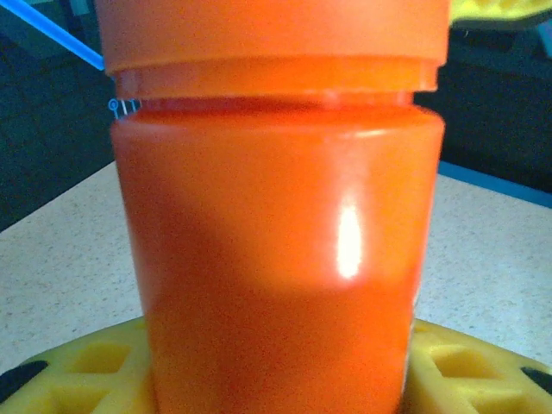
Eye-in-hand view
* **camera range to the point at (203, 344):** 2.0 inches
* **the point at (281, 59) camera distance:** 1.6 inches
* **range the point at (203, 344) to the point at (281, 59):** 1.6 inches
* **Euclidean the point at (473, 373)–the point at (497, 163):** 25.3 inches
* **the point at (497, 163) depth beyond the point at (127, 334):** 20.4 inches
